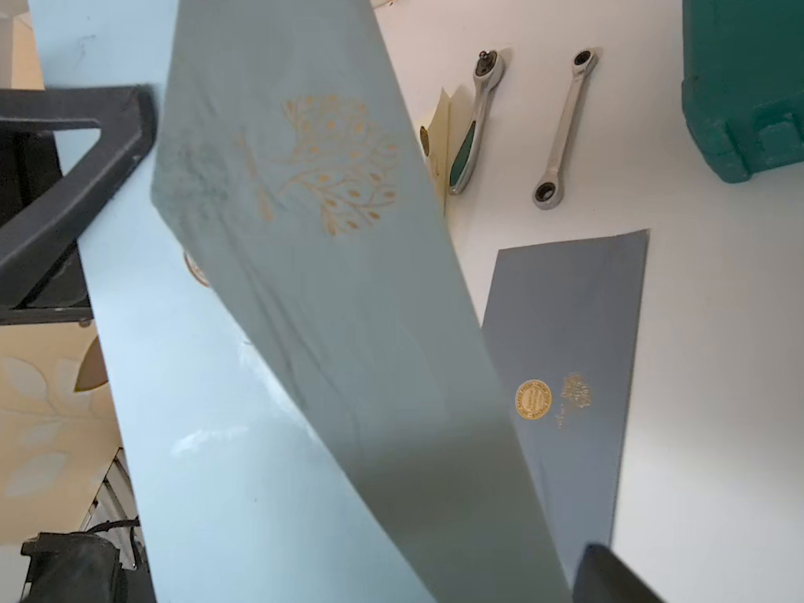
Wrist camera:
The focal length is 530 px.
Operator: Would the gripper be moving away from the round gold seal at x=532, y=399 if it shifted to the right?
(1) Yes
(2) No
Robot: (2) No
Operator: Could the fingertips reach the dark grey paper envelope at x=564, y=294 only by traveling more than 600 millimetres in a straight line?
(1) Yes
(2) No
Robot: (2) No
Operator: The round gold seal at x=532, y=399 remains still. In the picture, must the dark grey paper envelope at x=564, y=294 travel down or up to get to it?
(1) up
(2) down
Robot: (2) down
